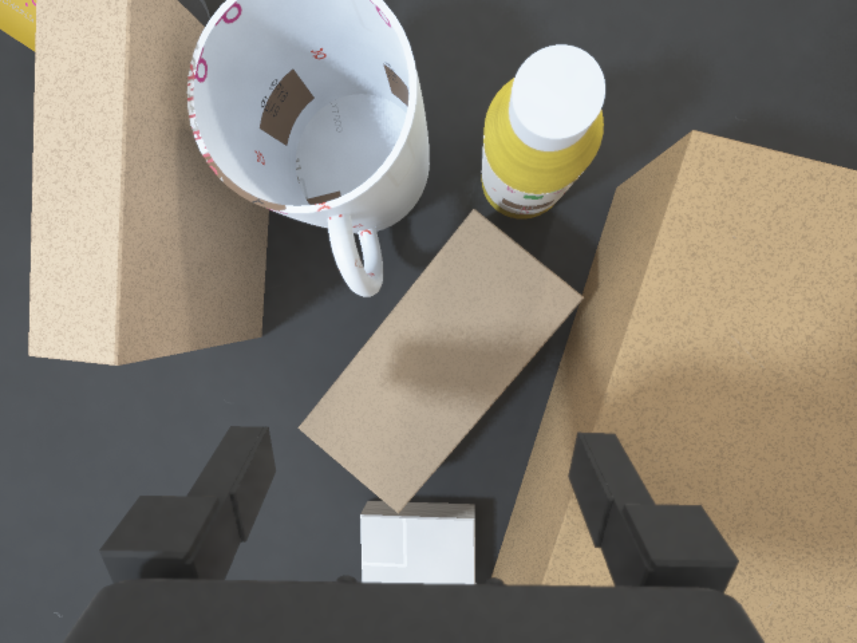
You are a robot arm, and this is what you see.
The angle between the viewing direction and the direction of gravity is 7°.
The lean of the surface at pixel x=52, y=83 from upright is 90°.
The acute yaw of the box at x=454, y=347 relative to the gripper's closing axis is 52°.
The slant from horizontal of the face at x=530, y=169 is 63°.
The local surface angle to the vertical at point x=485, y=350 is 90°.
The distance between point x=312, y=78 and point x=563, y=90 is 6in.
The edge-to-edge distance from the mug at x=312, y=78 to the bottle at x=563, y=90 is 1in.
